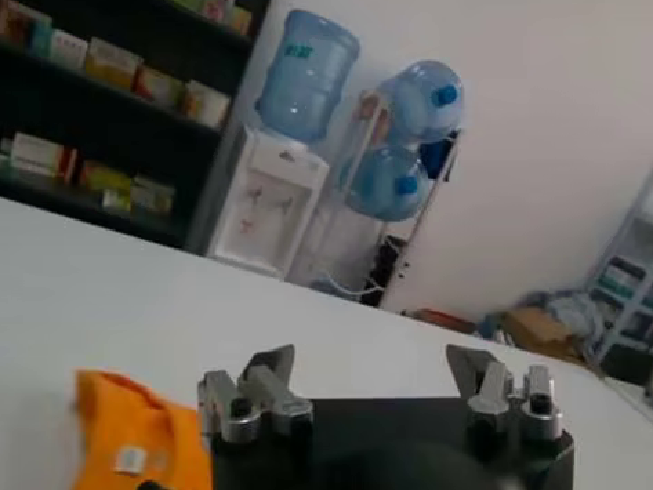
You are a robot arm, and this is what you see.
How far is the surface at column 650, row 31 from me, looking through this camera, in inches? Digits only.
80.2
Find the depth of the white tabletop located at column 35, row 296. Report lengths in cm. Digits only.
40.6
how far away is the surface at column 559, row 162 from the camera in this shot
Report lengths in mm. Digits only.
2193
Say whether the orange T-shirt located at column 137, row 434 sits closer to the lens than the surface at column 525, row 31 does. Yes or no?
yes
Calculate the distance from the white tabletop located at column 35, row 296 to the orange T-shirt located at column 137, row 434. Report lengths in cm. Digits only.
19.8
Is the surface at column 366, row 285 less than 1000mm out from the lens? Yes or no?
no
